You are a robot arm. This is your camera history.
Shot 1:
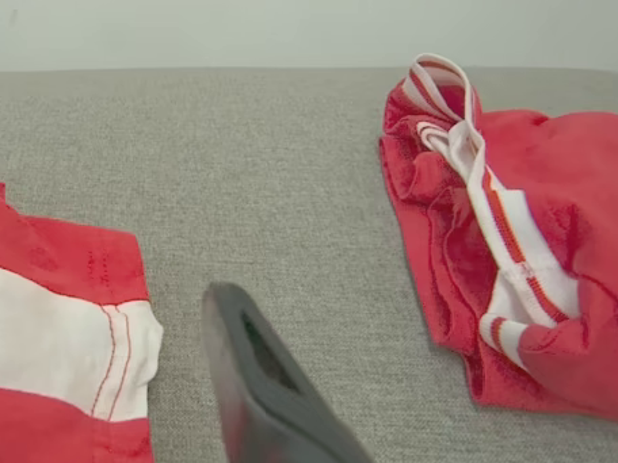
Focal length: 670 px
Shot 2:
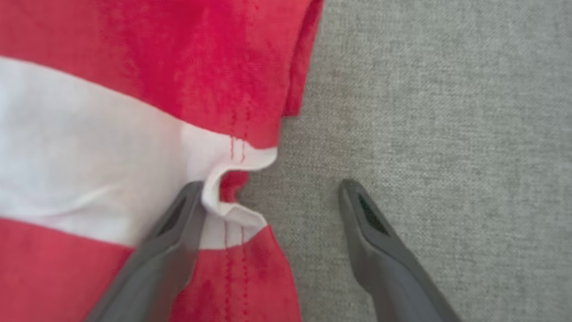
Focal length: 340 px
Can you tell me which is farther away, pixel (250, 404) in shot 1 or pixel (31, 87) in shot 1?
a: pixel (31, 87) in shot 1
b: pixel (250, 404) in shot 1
a

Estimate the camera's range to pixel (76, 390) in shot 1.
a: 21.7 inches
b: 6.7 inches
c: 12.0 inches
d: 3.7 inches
b

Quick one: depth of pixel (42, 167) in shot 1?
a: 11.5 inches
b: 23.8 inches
a

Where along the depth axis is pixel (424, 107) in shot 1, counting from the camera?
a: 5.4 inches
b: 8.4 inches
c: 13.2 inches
c

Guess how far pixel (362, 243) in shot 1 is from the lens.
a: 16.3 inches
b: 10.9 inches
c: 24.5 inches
b

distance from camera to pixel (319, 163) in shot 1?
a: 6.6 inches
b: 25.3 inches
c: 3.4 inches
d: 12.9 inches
d

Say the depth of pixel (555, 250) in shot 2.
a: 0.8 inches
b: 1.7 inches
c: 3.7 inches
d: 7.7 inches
c

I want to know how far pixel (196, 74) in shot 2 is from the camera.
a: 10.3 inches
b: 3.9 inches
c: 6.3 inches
b

